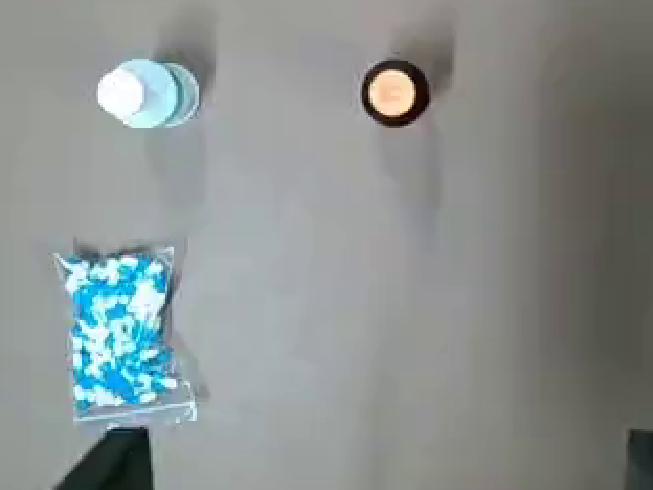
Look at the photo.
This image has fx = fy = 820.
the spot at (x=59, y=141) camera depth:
63 cm
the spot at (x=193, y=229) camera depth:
63 cm
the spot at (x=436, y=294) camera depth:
61 cm
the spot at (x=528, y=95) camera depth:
58 cm
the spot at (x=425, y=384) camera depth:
63 cm
